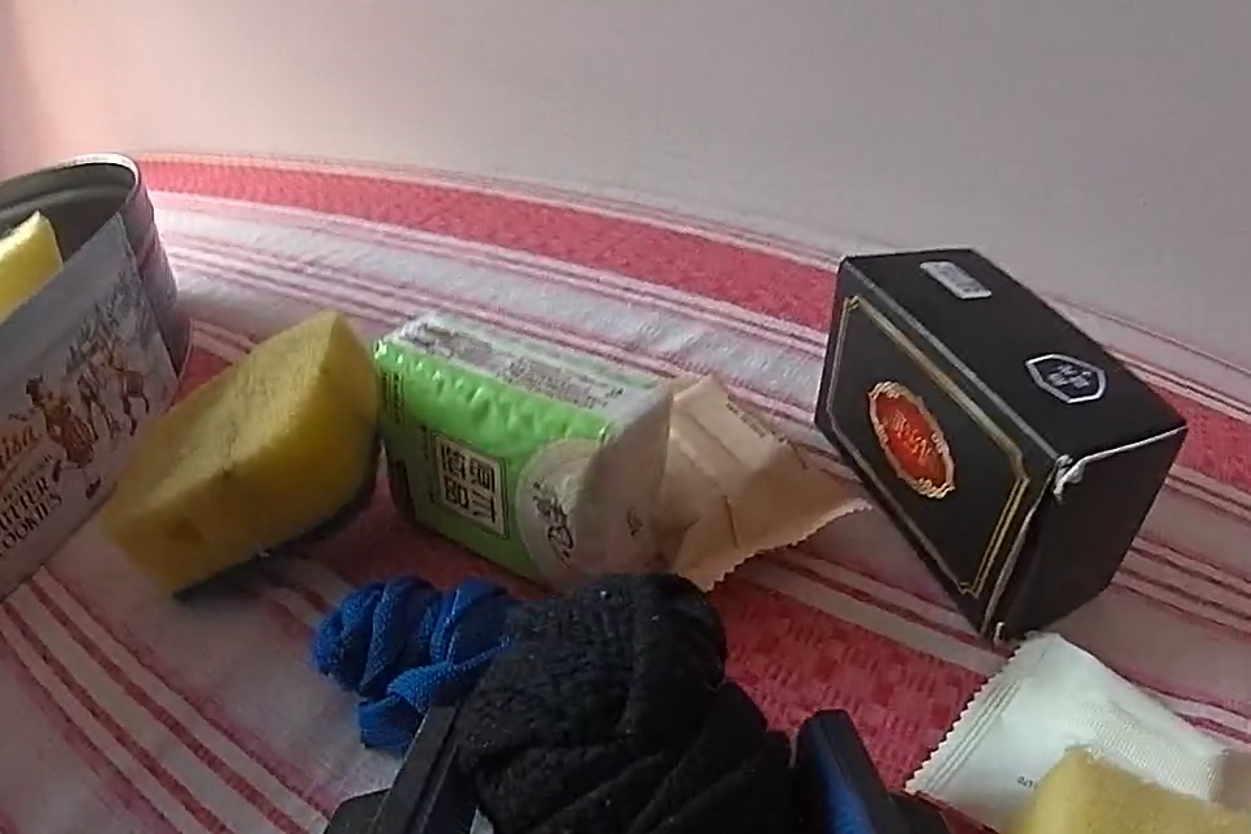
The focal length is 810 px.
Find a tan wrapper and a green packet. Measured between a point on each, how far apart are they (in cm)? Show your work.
Tan wrapper: at (742, 495), depth ≈ 19.2 cm
Green packet: at (532, 453), depth ≈ 16.8 cm
Gap in the image plane ≈ 4.8 cm
Depth gap = 19.2 - 16.8 = 2.4 cm
Distance = sqrt(gap in the image plane^2 + depth gap^2) = sqrt(4.8^2 + 2.4^2) = 5.4 cm
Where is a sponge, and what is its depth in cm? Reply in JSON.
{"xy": [265, 453], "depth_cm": 16.8}
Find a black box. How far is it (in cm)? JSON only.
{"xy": [1018, 453], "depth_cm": 15.3}
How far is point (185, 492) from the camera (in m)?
0.17
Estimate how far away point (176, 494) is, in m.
0.17
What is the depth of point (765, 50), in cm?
31.2
